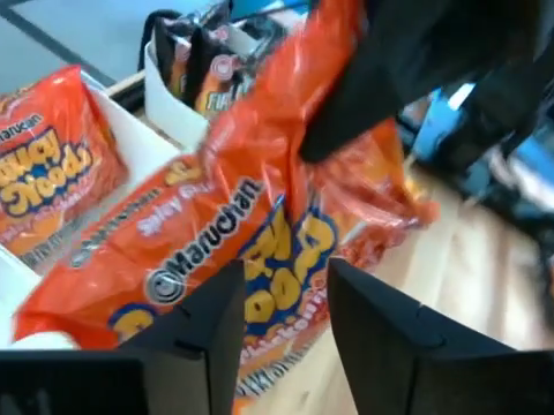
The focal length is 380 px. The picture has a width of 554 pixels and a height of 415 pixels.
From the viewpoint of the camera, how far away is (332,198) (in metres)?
0.13

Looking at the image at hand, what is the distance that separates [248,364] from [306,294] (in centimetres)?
3.6

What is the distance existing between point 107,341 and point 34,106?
215mm

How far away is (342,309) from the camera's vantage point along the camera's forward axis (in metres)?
0.09

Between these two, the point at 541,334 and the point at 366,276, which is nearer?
the point at 366,276

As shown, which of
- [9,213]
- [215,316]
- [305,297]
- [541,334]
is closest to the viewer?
[215,316]

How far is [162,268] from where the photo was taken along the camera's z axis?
0.11 metres

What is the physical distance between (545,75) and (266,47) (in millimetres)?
320

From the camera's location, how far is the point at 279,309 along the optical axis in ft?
0.46

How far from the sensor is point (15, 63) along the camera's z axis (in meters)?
1.47

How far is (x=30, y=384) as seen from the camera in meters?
0.03

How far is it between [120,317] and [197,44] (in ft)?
1.02

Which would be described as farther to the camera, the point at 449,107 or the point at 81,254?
the point at 449,107

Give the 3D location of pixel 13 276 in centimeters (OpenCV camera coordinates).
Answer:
(-16.1, 4.2, 21.5)

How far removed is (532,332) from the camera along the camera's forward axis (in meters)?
0.47

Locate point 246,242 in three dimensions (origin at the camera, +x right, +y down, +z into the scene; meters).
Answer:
(-0.010, 0.011, 0.120)

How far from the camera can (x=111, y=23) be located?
1.86 metres

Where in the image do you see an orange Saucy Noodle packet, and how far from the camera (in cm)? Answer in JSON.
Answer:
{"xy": [34, 167], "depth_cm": 24.9}
